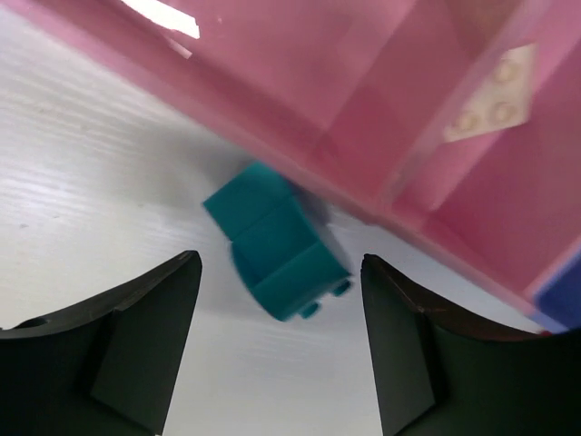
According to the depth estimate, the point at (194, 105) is 84 millimetres from the camera.
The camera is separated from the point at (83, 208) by 159 millimetres.
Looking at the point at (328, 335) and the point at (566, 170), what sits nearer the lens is the point at (566, 170).
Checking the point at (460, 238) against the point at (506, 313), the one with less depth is the point at (460, 238).
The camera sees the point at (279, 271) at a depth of 139 millimetres.
